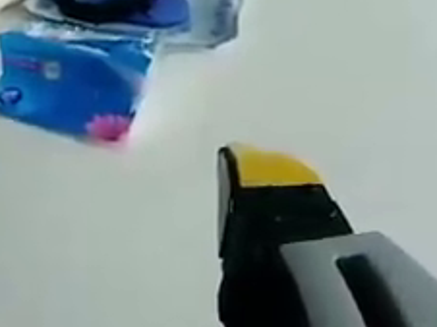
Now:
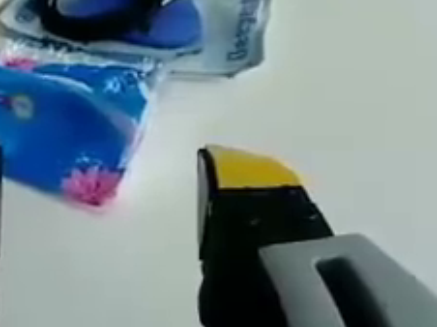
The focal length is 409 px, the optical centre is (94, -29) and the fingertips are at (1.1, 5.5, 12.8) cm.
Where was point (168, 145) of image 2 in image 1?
[169, 98]
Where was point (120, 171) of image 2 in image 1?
[132, 114]
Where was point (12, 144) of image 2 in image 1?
[43, 100]
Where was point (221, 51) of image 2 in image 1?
[205, 28]
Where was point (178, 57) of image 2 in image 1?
[171, 33]
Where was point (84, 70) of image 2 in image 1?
[99, 42]
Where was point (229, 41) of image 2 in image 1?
[211, 21]
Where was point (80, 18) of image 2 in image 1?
[91, 4]
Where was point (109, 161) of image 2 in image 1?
[122, 108]
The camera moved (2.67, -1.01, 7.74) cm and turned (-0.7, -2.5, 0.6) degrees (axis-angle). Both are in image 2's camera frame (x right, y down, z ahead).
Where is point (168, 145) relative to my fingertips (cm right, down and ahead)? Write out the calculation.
In image 1: (169, 98)
Lens distortion: too large to triangulate
Depth by eye ≈ 23.2 cm
Right of the camera ≈ 4.5 cm
Down from the camera ≈ 10.7 cm
From the fingertips = (right, down, depth) − fingertips = (4.5, 10.7, 23.2) − (1.1, 5.5, 12.8) = (3.4, 5.2, 10.4) cm
Between the fingers? no
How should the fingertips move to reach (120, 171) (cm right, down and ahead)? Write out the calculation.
In image 1: (132, 114)
Lens distortion: too large to triangulate
Depth by eye ≈ 20.9 cm
Right of the camera ≈ 1.5 cm
Down from the camera ≈ 11.2 cm
From the fingertips = (right, down, depth) − fingertips = (1.5, 11.2, 20.9) − (1.1, 5.5, 12.8) = (0.4, 5.7, 8.1) cm
Between the fingers? no
